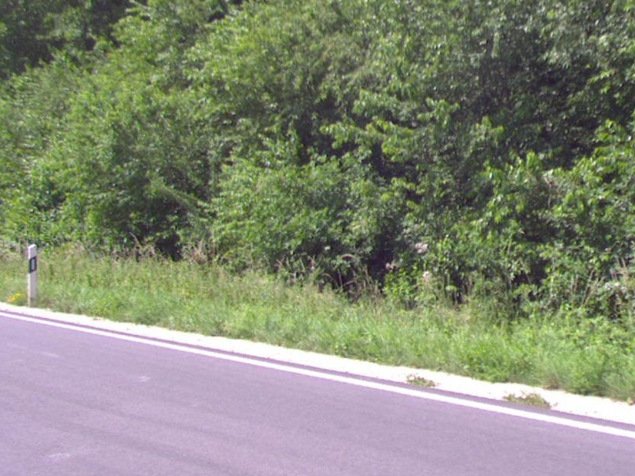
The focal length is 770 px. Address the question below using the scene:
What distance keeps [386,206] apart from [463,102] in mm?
2312

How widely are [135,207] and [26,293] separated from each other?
554cm

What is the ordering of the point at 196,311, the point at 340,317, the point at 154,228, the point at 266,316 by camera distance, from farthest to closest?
the point at 154,228 → the point at 196,311 → the point at 340,317 → the point at 266,316

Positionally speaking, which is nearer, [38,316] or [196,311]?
[196,311]

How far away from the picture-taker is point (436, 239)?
44.5ft

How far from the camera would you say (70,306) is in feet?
44.9

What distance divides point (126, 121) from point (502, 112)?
29.8 feet

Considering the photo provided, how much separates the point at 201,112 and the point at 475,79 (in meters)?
9.45

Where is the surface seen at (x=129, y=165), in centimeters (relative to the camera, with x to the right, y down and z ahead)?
(-452, -173, 1947)

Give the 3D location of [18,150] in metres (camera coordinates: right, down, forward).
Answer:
(-9.72, -2.83, 26.79)

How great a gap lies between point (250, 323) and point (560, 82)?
9.26 meters

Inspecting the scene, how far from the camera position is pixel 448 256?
12778mm

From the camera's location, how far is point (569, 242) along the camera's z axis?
39.0 ft

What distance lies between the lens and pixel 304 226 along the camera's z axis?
45.7ft

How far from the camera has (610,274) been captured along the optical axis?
1108 centimetres

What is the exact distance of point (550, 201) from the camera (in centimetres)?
1252

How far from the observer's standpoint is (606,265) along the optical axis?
1114 centimetres

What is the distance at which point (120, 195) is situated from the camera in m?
24.2

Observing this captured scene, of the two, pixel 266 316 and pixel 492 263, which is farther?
pixel 492 263

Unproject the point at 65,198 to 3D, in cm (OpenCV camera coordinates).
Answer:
(-797, -126, 2596)

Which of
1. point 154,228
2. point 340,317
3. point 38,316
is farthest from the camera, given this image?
point 154,228

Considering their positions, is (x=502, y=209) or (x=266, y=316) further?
(x=502, y=209)

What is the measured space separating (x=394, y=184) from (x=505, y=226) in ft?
11.2
